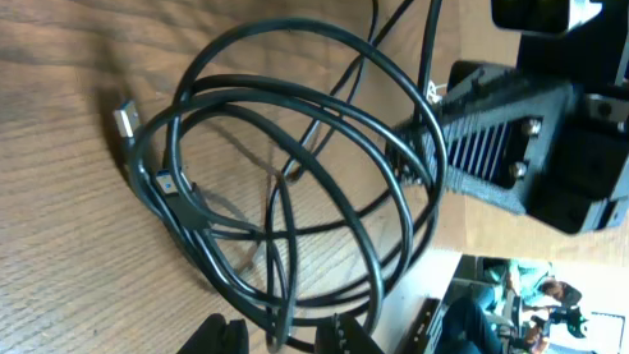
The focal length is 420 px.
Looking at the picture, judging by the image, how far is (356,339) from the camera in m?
0.078

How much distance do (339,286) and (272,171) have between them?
158mm

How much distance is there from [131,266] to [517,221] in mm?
939

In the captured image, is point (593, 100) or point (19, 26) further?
point (593, 100)

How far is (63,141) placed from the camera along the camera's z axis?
0.158 metres

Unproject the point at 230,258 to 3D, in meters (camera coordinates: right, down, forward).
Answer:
(-0.052, 0.050, 0.250)

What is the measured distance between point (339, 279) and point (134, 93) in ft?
0.882

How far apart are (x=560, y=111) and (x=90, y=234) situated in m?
0.211

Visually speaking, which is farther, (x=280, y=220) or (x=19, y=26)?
(x=280, y=220)

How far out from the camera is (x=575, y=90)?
0.193 m

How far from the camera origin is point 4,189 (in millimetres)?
138

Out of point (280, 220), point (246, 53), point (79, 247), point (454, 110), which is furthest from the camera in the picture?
point (280, 220)

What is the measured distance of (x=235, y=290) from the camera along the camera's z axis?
0.712ft

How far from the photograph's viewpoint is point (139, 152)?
0.169 meters

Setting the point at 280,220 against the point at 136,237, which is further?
the point at 280,220

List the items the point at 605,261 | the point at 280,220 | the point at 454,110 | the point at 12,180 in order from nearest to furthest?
the point at 12,180 → the point at 454,110 → the point at 280,220 → the point at 605,261

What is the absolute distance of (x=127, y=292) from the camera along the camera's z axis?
0.184 meters

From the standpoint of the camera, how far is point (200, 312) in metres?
0.228

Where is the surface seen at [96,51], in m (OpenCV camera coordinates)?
(-0.093, -0.053, 0.170)

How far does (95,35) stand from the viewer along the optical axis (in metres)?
0.170

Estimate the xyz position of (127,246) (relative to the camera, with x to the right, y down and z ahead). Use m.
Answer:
(-0.087, 0.032, 0.184)

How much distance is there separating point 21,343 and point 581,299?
121.73 inches

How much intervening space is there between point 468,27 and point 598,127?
2.555 feet
